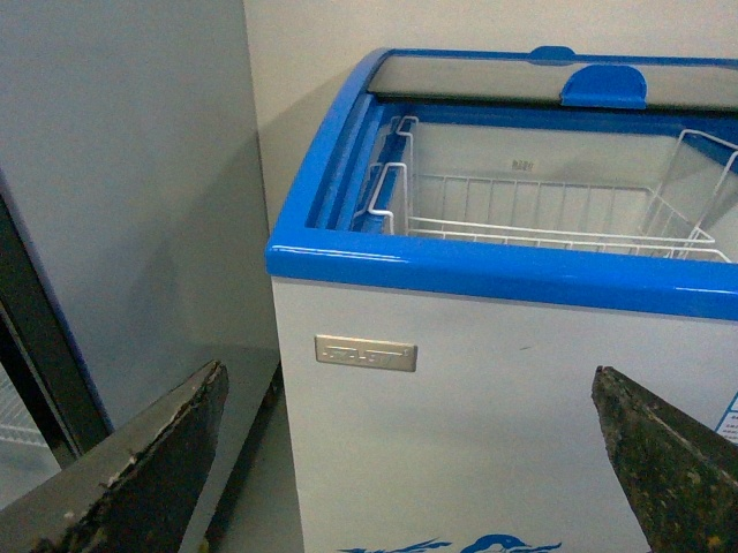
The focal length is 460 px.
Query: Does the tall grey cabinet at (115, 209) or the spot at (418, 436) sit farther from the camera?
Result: The tall grey cabinet at (115, 209)
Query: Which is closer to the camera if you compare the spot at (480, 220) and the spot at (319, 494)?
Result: The spot at (319, 494)
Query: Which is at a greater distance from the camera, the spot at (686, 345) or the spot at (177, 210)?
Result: The spot at (177, 210)
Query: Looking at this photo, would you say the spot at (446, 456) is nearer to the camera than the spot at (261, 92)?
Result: Yes
